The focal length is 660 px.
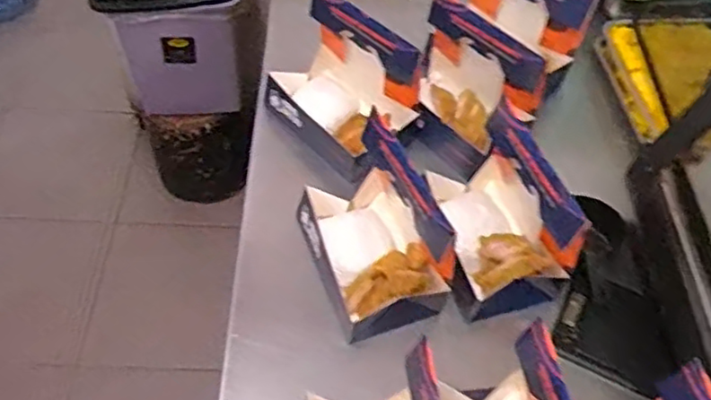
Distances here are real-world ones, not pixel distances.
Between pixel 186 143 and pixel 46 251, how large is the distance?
56.2cm

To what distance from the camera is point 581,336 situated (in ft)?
2.327

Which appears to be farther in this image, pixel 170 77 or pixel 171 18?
pixel 170 77

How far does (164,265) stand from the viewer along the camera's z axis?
74.96 inches

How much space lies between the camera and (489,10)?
95.8 cm

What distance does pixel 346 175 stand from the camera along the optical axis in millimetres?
798

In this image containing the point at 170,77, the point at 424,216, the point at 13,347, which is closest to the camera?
the point at 424,216

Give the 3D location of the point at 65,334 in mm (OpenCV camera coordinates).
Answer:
(-823, 384, 1867)

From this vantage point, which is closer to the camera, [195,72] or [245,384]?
[245,384]

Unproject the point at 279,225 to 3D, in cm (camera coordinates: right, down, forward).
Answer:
(-8.6, 2.9, 74.1)

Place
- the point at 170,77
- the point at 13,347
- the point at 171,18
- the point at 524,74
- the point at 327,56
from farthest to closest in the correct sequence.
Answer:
the point at 13,347 → the point at 170,77 → the point at 171,18 → the point at 327,56 → the point at 524,74

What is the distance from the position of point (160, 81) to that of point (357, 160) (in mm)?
849

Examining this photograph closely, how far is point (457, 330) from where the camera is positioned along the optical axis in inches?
28.83

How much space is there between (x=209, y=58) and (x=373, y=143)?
84.8cm

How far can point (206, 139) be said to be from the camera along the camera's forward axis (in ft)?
5.433

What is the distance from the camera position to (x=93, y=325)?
1884 mm

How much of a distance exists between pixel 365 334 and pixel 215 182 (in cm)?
120.1

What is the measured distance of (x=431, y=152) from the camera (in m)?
0.837

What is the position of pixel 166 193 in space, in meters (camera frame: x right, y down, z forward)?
(-0.534, -0.019, 1.855)

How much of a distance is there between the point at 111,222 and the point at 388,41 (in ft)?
4.405

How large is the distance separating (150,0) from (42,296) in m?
0.972

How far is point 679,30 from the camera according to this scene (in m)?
0.963

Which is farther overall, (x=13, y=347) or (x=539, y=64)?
(x=13, y=347)
